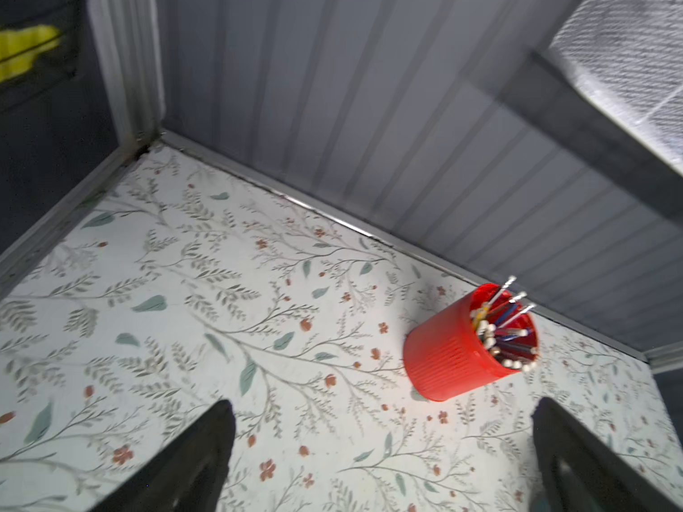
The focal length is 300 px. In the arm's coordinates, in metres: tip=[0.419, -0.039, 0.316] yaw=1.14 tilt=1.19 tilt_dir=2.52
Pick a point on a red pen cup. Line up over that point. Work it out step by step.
Red pen cup: pixel (450, 364)
Spot straight below the gripper: (250, 479)
Error right in the picture ≈ 0.192 m
Error up in the picture ≈ 0.104 m
Picture right, in the arm's axes = (cos(yaw), sin(yaw)) = (cos(1.14), sin(1.14)) = (0.418, 0.909)
Picture up, in the arm's axes = (-sin(yaw), cos(yaw)) = (-0.909, 0.418)
Move = error right × picture right + error up × picture up = 0.192 × (0.418, 0.909) + 0.104 × (-0.909, 0.418) = (-0.014, 0.218) m
New position = tip + move = (0.419, -0.039) + (-0.014, 0.218) = (0.405, 0.179) m
Distance to move = √((-0.014)² + 0.218²) = 0.218 m
Lined up before moving (within 0.02 m)? 0.218 ≥ 0.02, so no
